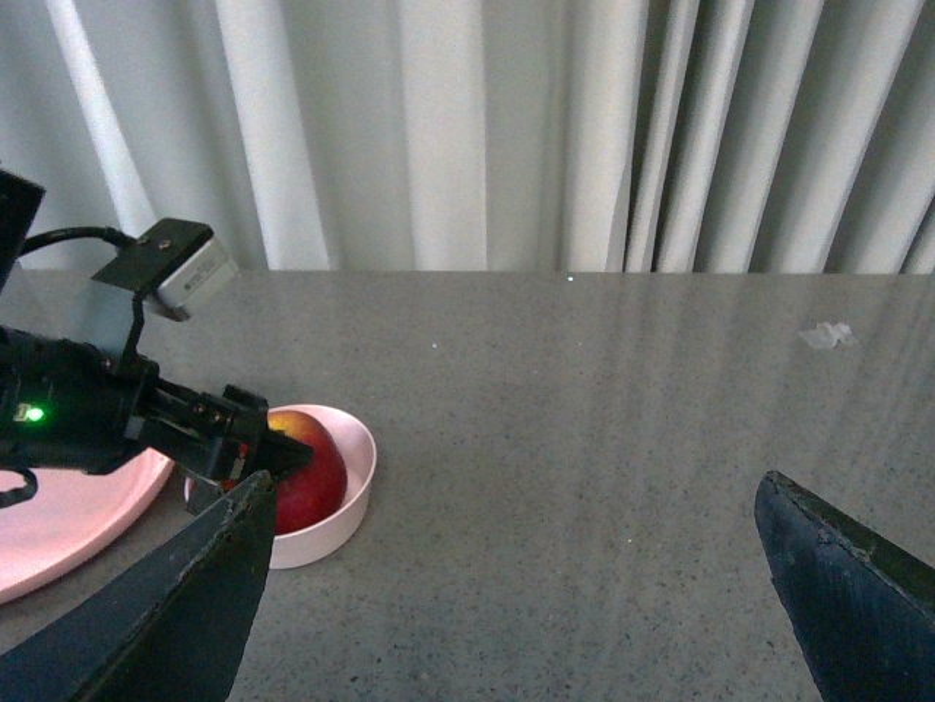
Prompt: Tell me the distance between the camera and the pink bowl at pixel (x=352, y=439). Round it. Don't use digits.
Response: Forty-one centimetres

